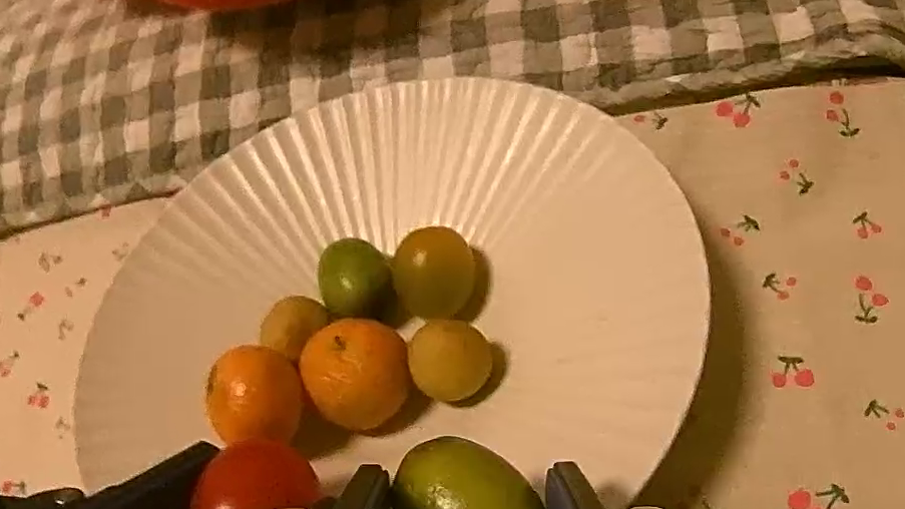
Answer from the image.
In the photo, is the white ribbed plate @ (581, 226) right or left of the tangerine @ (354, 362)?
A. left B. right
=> B
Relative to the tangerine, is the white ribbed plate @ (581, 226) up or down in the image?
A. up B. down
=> A
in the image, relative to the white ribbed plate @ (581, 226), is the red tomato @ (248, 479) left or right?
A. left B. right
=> A
